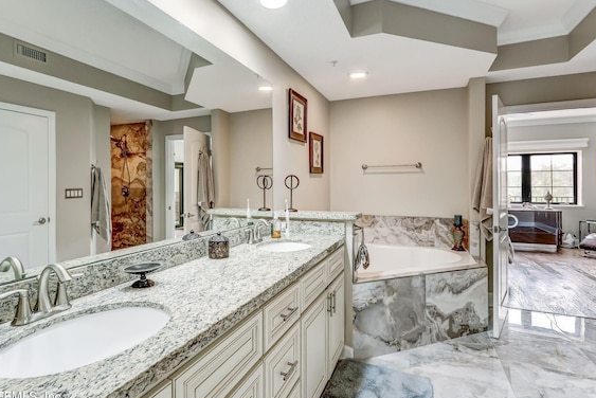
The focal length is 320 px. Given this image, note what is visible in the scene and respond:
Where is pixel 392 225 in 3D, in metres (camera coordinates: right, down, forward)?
(1.06, 0.30, 3.69)

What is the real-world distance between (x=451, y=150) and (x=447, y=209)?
620mm

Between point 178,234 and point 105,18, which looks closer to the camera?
point 105,18

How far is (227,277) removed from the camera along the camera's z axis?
51.4 inches

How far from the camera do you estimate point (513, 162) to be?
6.81 metres

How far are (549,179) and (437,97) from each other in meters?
4.72

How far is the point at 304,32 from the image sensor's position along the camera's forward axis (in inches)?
84.3

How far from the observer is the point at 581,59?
272cm

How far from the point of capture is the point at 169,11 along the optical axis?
1.43 meters

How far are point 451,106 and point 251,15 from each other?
2439 millimetres

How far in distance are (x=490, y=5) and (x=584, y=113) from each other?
494 cm

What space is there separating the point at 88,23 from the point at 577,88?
12.6 ft

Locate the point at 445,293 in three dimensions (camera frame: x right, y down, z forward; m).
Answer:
(1.14, 0.74, 2.58)

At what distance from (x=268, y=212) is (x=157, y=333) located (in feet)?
5.14

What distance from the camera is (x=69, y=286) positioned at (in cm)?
101

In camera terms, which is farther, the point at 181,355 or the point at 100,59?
the point at 100,59

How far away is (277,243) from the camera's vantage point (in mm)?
2139

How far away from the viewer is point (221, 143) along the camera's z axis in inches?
75.0

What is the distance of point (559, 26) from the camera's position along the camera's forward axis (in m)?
2.69

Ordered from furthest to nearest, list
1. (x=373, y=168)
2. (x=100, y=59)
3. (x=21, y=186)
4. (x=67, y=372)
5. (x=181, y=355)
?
(x=373, y=168)
(x=100, y=59)
(x=21, y=186)
(x=181, y=355)
(x=67, y=372)

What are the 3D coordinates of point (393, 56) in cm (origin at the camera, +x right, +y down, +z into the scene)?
(75, -114, 257)

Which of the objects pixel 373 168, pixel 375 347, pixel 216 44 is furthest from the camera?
pixel 373 168

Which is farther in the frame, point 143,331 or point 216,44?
point 216,44
